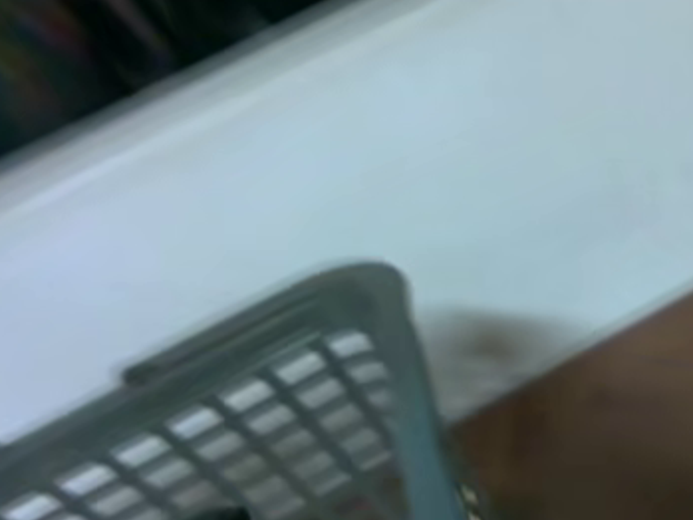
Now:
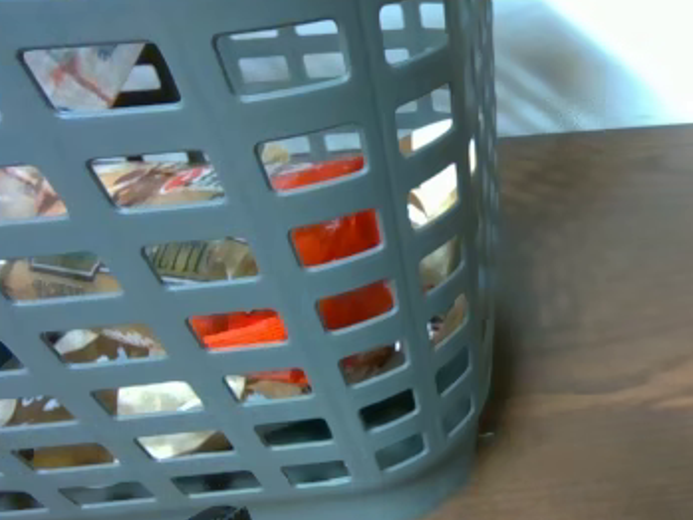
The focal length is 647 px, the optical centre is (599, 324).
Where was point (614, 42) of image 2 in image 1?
[530, 309]
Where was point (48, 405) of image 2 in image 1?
out of view
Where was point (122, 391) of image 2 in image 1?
out of view
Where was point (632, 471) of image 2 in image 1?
out of view
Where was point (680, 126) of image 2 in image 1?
[607, 338]
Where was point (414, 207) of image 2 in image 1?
out of view
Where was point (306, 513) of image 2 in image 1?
out of view
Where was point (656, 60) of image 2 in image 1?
[568, 306]
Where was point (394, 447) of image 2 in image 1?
out of view
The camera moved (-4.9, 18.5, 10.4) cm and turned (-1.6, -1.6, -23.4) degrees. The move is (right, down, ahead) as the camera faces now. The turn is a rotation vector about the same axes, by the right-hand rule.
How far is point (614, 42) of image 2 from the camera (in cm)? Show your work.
Match in image 1: (530, 309)
Lens distortion: small
Without the rotation = (530, 309) rotated by (1.6, 1.6, 23.4) degrees = (563, 269)
Shift in y = 269 - 42 = 227 px
Pixels from centre = 269 - 324 = -55 px
Depth = (focal length · move down - pixels from centre · move ahead) / shift = (647 · 18.5 - (-55) · 10.4) / 227 = (11969.5 - (-572)) / 227 = 12541.5 / 227 = 55.2 cm
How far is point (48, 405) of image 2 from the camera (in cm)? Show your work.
Match in image 1: out of view, so can't triangulate
Depth by eye ≈ 19.6 cm
